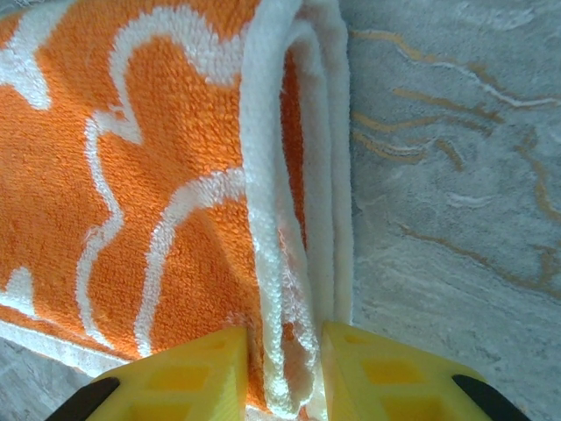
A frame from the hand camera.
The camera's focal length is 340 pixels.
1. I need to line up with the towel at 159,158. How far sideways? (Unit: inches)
1.3 in left.
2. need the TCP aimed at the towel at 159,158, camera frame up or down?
Up.
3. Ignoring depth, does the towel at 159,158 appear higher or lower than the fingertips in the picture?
Higher.
